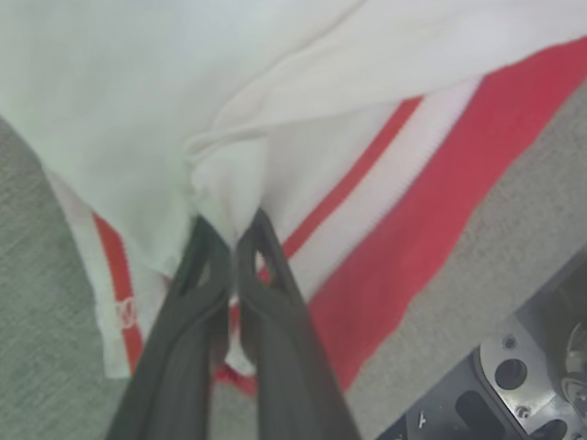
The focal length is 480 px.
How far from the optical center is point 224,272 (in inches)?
3.37

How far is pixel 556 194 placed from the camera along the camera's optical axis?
13.3 cm

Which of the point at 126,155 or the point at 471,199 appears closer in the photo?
the point at 126,155

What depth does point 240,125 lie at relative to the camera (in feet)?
0.322

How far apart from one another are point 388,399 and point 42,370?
0.090 meters

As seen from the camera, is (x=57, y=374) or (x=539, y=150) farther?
(x=539, y=150)

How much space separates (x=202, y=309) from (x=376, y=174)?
2.18 inches

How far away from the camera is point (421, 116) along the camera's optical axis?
0.112 metres

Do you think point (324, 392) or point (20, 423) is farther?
point (20, 423)

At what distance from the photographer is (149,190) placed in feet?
0.317

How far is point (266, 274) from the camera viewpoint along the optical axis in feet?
0.296

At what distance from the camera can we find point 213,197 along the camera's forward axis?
0.096 meters

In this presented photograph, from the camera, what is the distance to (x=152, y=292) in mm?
103

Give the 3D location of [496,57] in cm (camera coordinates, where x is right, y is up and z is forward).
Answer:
(4.7, 3.8, 11.1)

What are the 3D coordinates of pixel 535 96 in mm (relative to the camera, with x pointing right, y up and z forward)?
(62, 32, 123)

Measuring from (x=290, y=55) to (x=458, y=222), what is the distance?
0.203 ft

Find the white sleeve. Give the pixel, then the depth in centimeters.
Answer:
(181,48), 9.2 centimeters

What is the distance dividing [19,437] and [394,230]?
0.331 ft
